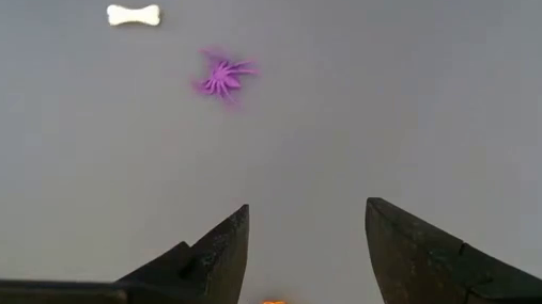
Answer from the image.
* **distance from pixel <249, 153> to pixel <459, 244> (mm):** 117
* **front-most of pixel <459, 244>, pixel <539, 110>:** pixel <459, 244>
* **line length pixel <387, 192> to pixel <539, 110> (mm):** 92
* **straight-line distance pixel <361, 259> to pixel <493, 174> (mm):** 83
